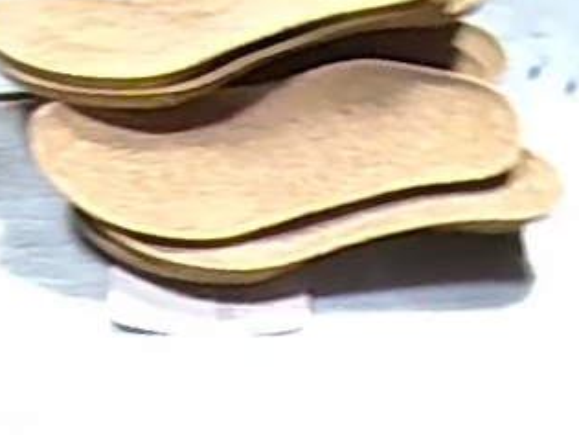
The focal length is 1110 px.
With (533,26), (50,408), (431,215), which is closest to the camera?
(50,408)

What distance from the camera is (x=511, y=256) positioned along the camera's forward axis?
611 millimetres

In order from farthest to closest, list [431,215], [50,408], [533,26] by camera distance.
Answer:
[533,26] → [431,215] → [50,408]

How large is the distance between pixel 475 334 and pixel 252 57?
187 mm

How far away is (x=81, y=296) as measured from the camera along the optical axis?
1.884 feet

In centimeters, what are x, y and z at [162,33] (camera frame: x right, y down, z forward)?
(-6.9, -10.0, 60.7)

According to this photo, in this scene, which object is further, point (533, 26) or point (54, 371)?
point (533, 26)

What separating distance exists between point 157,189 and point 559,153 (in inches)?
10.54

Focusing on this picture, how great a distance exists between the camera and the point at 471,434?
551mm

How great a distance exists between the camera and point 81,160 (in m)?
0.57

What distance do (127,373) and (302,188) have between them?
133 millimetres

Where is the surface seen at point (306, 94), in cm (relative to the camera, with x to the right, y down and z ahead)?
(0.9, -6.5, 58.9)

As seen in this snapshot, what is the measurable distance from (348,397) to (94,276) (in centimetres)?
14.9

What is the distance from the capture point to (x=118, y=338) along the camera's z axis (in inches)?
21.99

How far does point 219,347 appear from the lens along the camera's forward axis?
561mm

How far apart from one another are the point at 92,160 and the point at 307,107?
0.12 metres

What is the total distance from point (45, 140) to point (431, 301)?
0.722 feet

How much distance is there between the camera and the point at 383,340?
0.58 m

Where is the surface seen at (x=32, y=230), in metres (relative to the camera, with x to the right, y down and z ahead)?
(-0.142, 0.007, 0.607)

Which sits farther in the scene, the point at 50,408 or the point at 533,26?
the point at 533,26

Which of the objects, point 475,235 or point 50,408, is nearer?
point 50,408

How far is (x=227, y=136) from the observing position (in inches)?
23.61

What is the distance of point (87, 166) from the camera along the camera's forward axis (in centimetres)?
57.3
